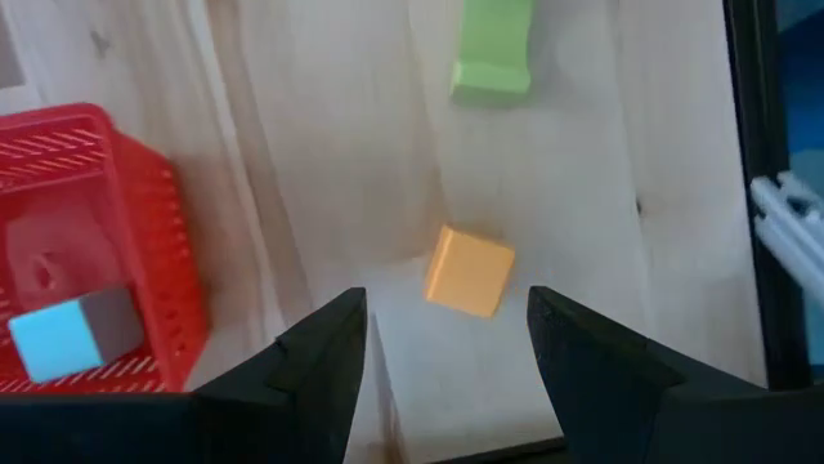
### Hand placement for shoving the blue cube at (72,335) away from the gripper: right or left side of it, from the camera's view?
Right.

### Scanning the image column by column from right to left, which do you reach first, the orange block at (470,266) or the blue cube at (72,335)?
The orange block.

